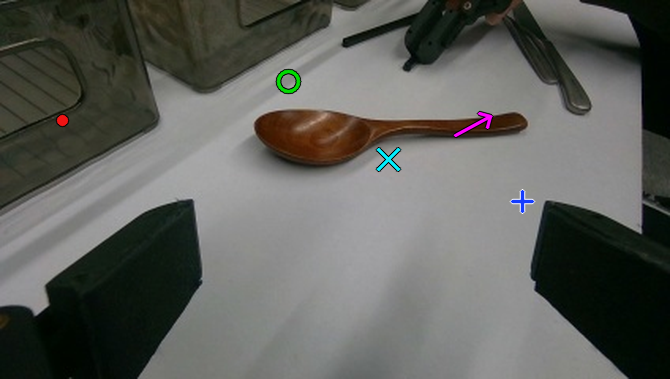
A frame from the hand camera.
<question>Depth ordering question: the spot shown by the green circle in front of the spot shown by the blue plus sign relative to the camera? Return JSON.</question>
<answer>{"result": false}</answer>
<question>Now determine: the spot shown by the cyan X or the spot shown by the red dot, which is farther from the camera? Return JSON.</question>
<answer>{"result": "spot shown by the cyan X"}</answer>
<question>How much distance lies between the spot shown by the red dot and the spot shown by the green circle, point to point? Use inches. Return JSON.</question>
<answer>{"result_in": 5.3}</answer>
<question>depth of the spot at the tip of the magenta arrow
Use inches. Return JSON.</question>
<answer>{"result_in": 9.7}</answer>
